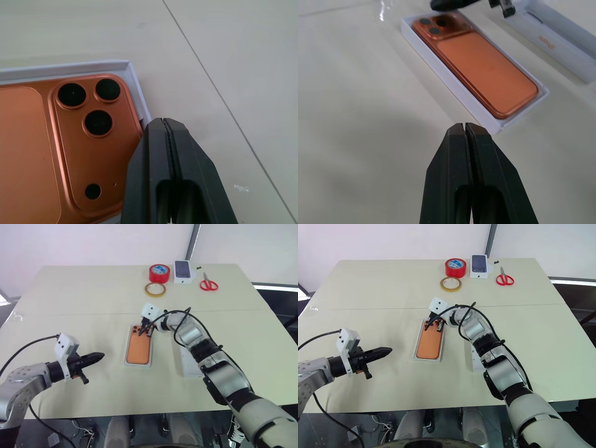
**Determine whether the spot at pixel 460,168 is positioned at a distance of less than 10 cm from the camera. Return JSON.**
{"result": true}

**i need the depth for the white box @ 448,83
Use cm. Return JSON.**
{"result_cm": 19.4}

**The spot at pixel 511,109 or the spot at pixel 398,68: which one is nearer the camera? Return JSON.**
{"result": "spot at pixel 511,109"}

